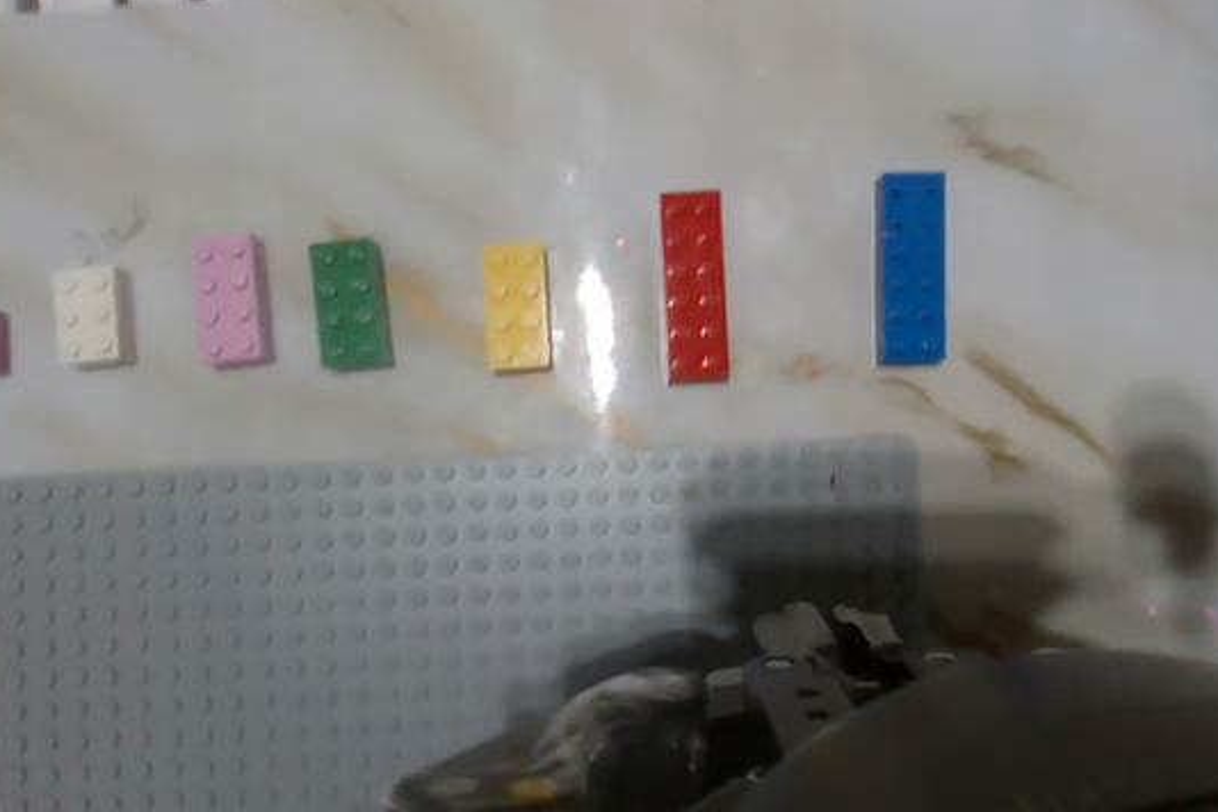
Planning a pinch grasp on the blue brick: how wide is it? Use a full sentence.
Answer:
For the blue brick, the width is 1.7 centimeters.
The blue brick length? Use a full sentence.
Answer:
Physically, the blue brick is about 4.9 centimeters in length.
The blue brick is how far from the camera? Use a full sentence.
Answer:
The blue brick sits 26.4 centimeters from the camera.
